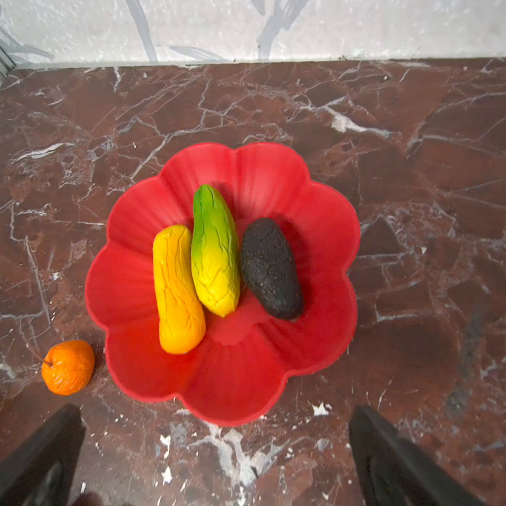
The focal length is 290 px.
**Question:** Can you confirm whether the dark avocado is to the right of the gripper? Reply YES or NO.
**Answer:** YES.

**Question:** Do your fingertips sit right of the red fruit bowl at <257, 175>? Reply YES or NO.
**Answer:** NO.

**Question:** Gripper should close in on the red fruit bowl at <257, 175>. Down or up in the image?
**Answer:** Up.

